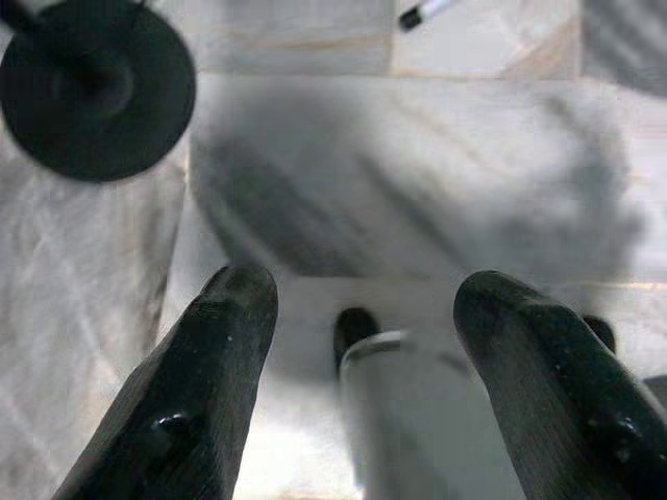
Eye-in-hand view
Input: What's the depth to the spot at x=490, y=360?
Output: 8.7 centimeters.
Input: How far is the spot at x=200, y=88 from me, looking through this camera?
Output: 64.2 centimeters.
Input: How much distance lies between the spot at x=590, y=108 and the spot at x=490, y=360, point to point?
Output: 70.3 centimeters.
Input: In this picture, how far from the camera is the spot at x=150, y=249?
Output: 63.1 centimeters.
